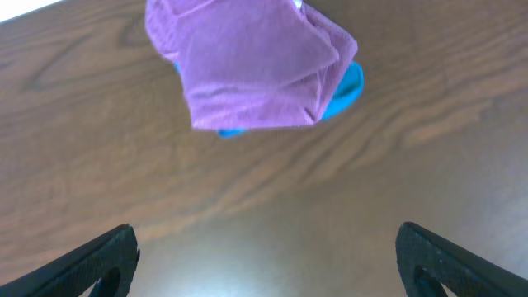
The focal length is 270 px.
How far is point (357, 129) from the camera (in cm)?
31.2
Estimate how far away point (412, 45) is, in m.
0.32
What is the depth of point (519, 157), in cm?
29.6
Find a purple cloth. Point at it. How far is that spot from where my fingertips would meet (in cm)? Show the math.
Where the fingertips would meet: at (260, 245), depth ≈ 9.5 cm
Purple cloth: at (261, 53), depth ≈ 27.0 cm
Ahead = object depth - fingertip depth = 27.0 - 9.5 = 17.5 cm
Right of the fingertips ≈ 0.0 cm
Down from the fingertips ≈ -13.0 cm
Total distance = √(ahead² + right² + down²) = √(17.5² + 0.0² + (-13.0)²) = 21.8 cm
